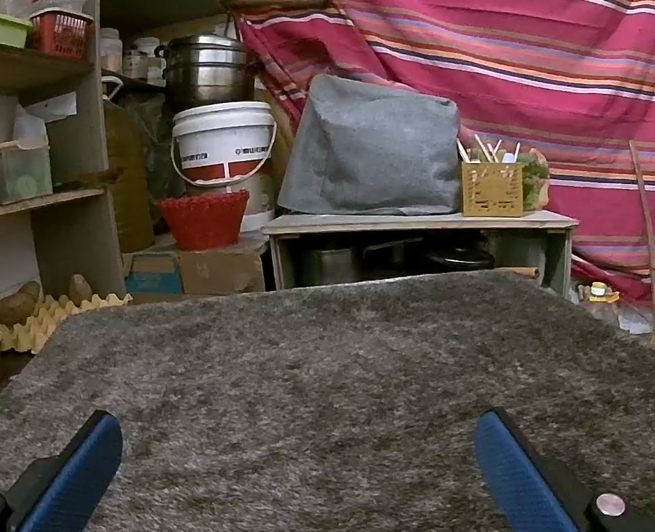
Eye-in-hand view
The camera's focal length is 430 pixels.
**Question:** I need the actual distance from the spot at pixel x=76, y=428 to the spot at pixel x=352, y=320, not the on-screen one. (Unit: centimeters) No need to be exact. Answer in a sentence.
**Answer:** The direct distance between the spot at pixel x=76, y=428 and the spot at pixel x=352, y=320 works out to 35 cm.

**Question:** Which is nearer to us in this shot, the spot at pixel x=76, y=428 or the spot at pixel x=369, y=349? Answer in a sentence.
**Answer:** Between the spot at pixel x=76, y=428 and the spot at pixel x=369, y=349, the lens is nearest to the spot at pixel x=76, y=428.

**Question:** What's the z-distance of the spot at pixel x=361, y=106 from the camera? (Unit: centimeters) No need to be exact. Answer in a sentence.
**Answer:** The spot at pixel x=361, y=106 appears at a camera distance of 108 cm.

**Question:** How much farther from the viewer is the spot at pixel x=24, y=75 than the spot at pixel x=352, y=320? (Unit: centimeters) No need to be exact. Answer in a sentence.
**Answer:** From the viewpoint, the spot at pixel x=24, y=75 is farther than the spot at pixel x=352, y=320 by approximately 16 cm.

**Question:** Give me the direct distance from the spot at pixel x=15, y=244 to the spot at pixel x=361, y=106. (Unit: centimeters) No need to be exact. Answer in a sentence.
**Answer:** As the crow flies, the spot at pixel x=15, y=244 to the spot at pixel x=361, y=106 is 96 cm.

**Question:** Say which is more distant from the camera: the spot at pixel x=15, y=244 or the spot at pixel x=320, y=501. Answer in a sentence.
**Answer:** In terms of distance to the camera, between the spot at pixel x=15, y=244 and the spot at pixel x=320, y=501 the larger belongs to the spot at pixel x=15, y=244.

